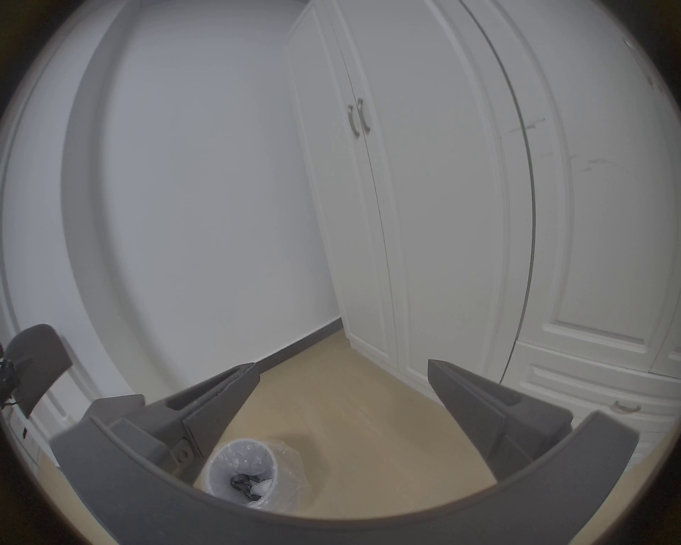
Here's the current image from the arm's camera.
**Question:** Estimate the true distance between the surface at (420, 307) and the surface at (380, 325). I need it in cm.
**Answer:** 24.3

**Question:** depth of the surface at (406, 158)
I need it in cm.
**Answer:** 40.4

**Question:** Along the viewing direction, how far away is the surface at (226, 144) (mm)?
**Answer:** 707

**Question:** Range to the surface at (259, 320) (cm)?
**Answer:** 95.1

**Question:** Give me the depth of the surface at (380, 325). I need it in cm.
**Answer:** 74.0

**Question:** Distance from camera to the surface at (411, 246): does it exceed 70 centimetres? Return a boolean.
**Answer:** false

